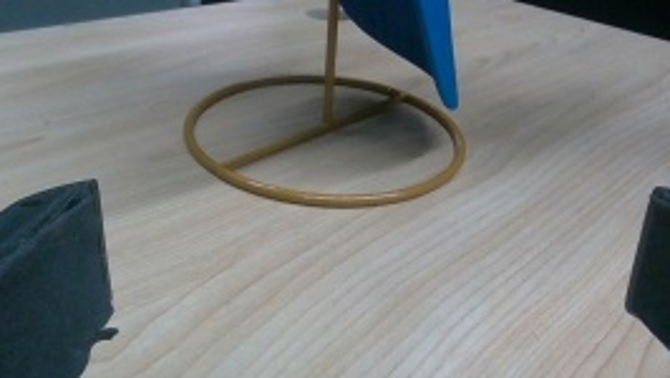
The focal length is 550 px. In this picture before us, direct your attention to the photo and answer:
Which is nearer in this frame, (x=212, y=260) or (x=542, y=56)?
(x=212, y=260)

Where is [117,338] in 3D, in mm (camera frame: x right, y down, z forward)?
(-72, 49, 178)

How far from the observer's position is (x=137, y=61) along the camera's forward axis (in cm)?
39.5

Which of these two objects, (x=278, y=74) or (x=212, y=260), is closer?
(x=212, y=260)

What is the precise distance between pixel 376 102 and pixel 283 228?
15.6 cm

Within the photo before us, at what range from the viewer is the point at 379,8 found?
0.939 ft

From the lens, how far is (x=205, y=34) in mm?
461

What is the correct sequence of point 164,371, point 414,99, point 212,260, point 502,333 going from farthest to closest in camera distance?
point 414,99 > point 212,260 > point 502,333 > point 164,371

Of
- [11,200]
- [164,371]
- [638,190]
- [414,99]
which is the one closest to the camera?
[164,371]

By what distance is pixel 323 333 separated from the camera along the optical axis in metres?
0.188

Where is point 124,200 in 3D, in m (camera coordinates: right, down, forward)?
(-0.096, 0.005, 0.246)

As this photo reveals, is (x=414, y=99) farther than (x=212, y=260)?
Yes

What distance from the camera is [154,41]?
438mm

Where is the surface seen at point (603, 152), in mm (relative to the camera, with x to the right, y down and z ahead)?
(159, -22, 329)

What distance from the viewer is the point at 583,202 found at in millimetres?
276

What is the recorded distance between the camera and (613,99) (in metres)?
0.405

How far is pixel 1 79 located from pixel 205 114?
0.144 m

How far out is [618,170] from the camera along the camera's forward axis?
12.17 inches

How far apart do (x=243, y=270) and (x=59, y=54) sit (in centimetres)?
28.1

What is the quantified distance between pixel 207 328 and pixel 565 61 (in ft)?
1.343

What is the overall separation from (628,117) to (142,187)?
12.60 inches

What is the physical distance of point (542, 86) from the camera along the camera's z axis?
41.8 centimetres

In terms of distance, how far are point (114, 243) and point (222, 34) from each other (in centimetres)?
29.0
